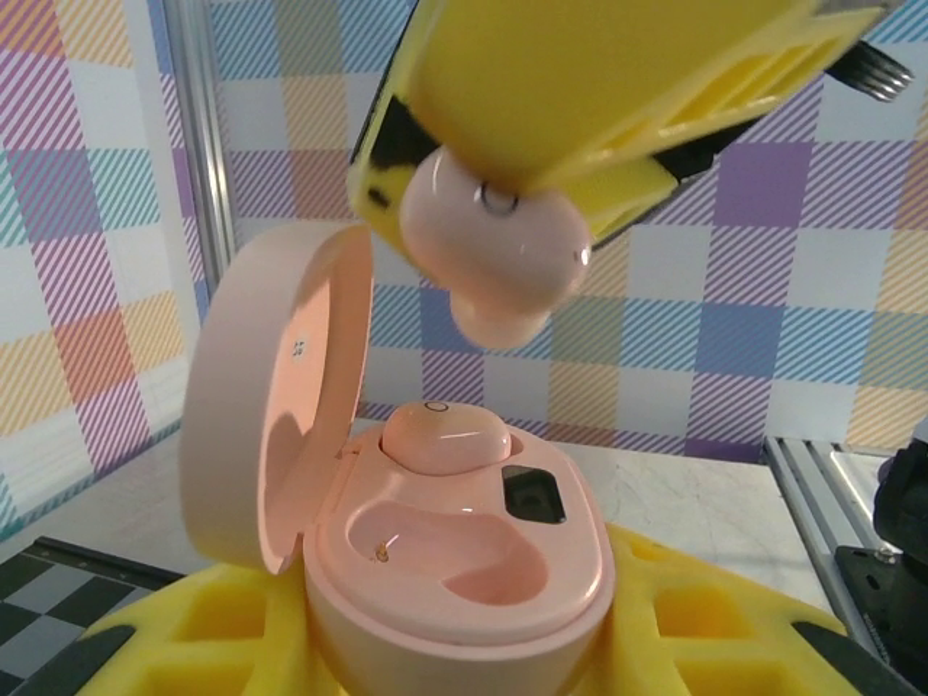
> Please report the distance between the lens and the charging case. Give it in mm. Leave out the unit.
69
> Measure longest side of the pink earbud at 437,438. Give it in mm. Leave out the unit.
21
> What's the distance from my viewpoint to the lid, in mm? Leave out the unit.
56
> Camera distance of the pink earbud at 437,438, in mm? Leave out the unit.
89
